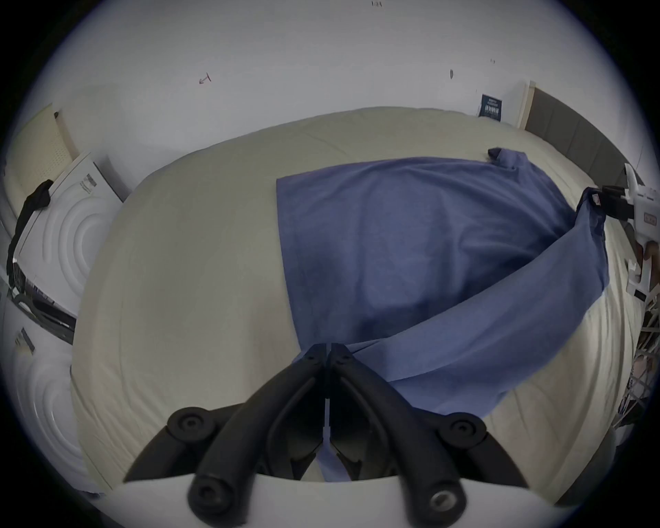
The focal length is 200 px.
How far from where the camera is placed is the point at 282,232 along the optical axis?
0.761ft

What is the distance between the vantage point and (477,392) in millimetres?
115

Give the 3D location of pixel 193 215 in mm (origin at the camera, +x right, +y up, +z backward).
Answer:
(-253, 92, -295)

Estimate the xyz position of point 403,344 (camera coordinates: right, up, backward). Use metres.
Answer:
(0.055, -0.060, -0.133)

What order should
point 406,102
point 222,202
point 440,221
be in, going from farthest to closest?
point 406,102 > point 222,202 > point 440,221

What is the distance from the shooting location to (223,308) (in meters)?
0.190

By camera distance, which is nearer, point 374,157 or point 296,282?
point 296,282

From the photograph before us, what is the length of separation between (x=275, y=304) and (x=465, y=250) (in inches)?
8.23

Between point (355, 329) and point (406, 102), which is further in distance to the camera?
point (406, 102)

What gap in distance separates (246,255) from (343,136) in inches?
13.84

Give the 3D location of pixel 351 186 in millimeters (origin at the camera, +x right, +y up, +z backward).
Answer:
(29, 109, -255)

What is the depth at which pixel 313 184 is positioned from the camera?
0.889 feet

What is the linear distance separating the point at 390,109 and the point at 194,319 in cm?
79.5

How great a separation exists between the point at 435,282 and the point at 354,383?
0.459ft

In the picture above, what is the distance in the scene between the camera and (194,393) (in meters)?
0.142

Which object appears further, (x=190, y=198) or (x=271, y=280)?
(x=190, y=198)

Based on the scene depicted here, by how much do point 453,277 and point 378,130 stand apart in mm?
417

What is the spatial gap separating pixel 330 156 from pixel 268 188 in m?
0.137

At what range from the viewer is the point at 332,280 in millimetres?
188

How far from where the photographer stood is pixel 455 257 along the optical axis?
0.582 ft

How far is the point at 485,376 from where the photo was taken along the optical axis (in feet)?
0.393

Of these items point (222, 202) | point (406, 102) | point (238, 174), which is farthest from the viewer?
point (406, 102)

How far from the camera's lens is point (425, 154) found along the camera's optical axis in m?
0.317
